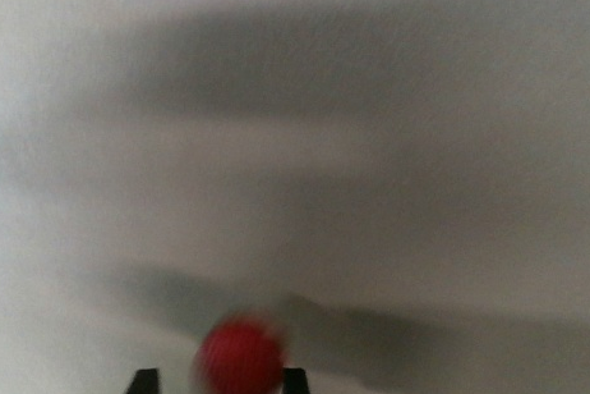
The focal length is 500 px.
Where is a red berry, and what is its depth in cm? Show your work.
Location: (239, 360)
Opposite edges: (209, 391), (273, 334)
Span in the image = √((273 - 209)² + (391 - 334)²) = 86 px
Physical span ≈ 2.6 cm
Distance from the camera = focal length · physical span / span in the image = 500 · 2.6 / 86 = 15.1 cm
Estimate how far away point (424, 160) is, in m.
0.134
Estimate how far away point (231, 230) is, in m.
0.179
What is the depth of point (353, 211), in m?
0.151
